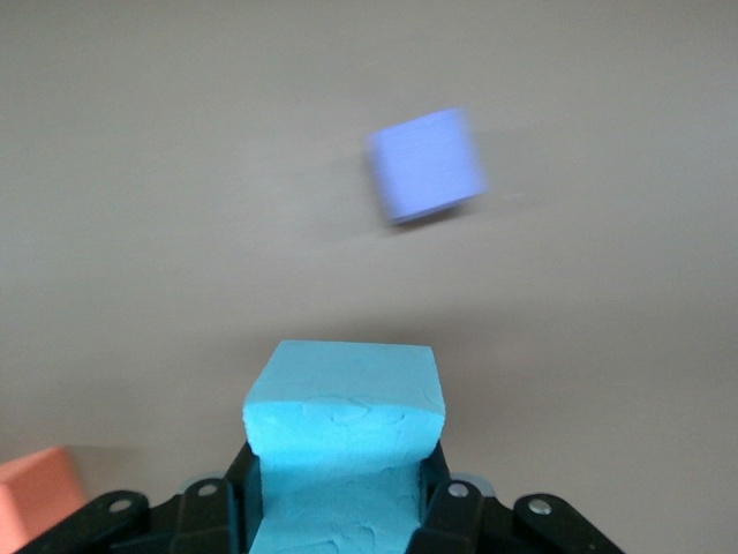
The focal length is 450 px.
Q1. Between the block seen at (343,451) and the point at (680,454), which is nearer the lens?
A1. The block seen at (343,451)

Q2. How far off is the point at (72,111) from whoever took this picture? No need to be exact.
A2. 34cm

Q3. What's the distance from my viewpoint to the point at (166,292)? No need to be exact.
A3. 35cm

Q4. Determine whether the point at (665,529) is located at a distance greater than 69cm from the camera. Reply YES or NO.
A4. NO

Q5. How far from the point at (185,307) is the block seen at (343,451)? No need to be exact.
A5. 25cm

